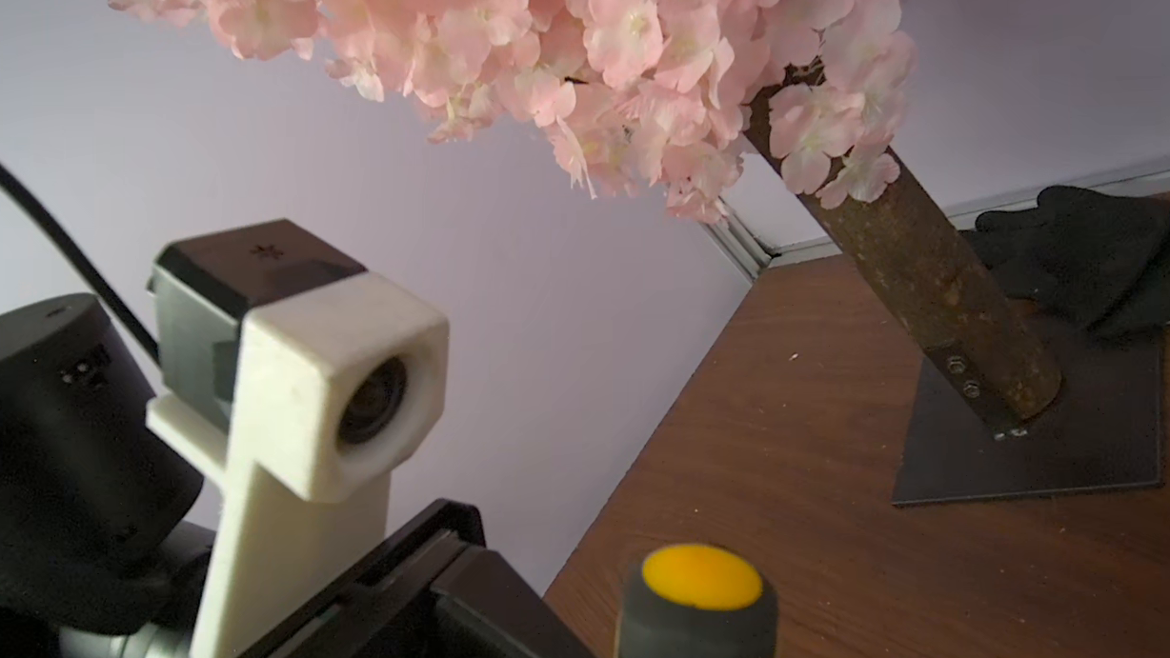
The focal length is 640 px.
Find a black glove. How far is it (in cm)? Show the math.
Position in the image: (1121, 264)
Edge pixels: (1150, 328), (1168, 202)
Span in pixels = √((1168 - 1150)² + (328 - 202)²) = 127 px
Real span ≈ 7.3 cm
Distance from the camera = focal length × real span / span in pixels = 640 × 7.3 / 127 = 36.8 cm
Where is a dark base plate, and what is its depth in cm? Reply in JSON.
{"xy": [1089, 447], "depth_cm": 35.9}
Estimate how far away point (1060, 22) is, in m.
0.423
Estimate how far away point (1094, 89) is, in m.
0.441
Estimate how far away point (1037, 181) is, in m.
0.522
